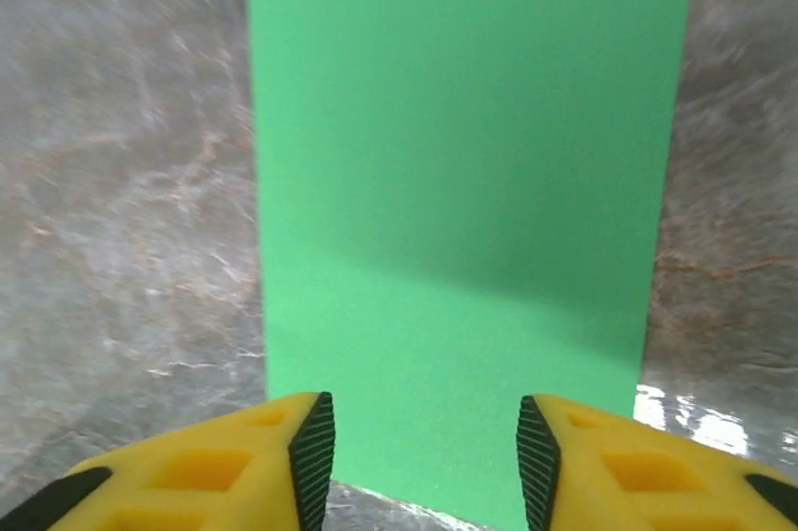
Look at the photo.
Q1. L/R offset to the green sheet at (474, 173) from the tips? Answer in a sentence.
A1. Seen from the wrist camera, the green sheet at (474, 173) is offset from the fingertips by 1.0 cm to the right.

Q2. Along the direction of approach, how far does the green sheet at (474, 173) lie ahead of the tips? Answer in a sentence.
A2. Projected onto the approach axis, the distance from the fingertips to the green sheet at (474, 173) comes to 3.6 cm.

Q3. From the gripper's perspective, how far above or below its aim is the green sheet at (474, 173)? Answer in a sentence.
A3. In the tool frame, the up-or-down offset from the tool line to the green sheet at (474, 173) is 3.3 cm up.

